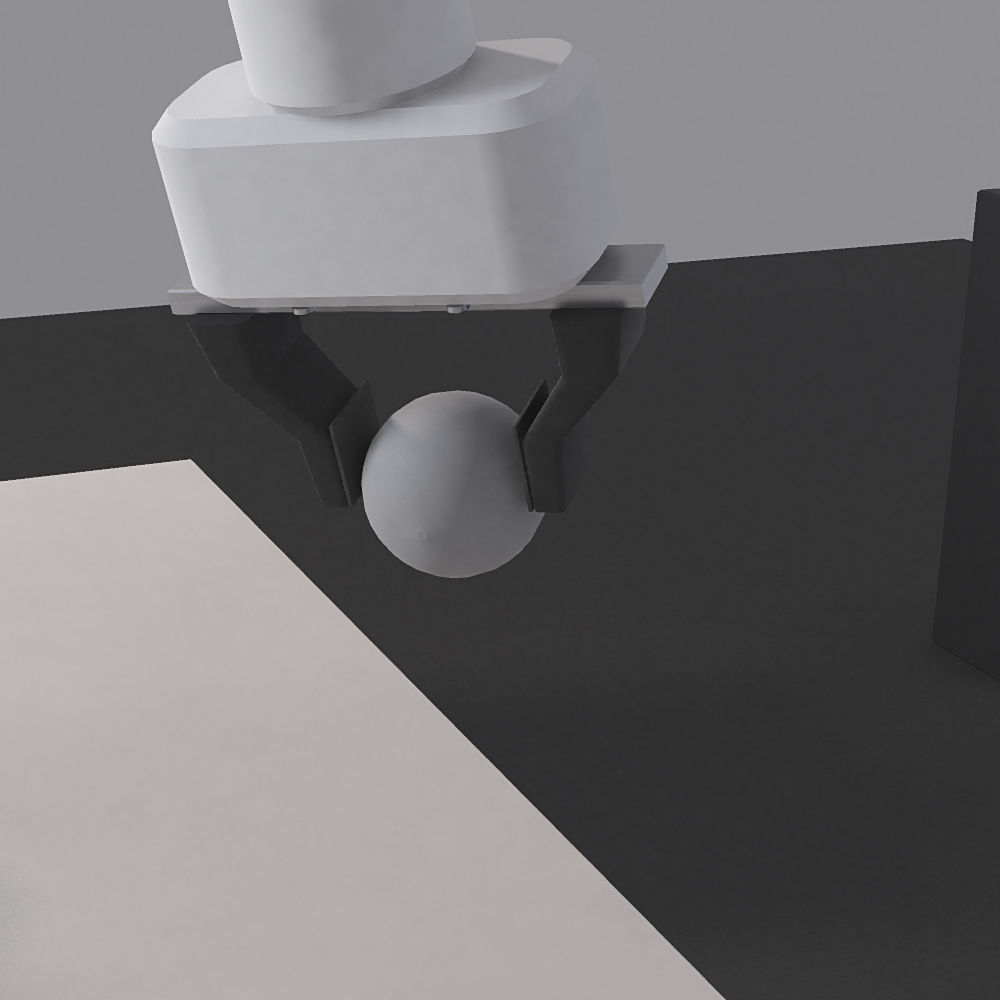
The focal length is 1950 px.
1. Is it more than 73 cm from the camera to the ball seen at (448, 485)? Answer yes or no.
No.
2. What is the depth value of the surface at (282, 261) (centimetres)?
Roughly 38.8 cm.
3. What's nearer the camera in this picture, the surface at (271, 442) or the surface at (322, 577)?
The surface at (322, 577) is closer to the camera.
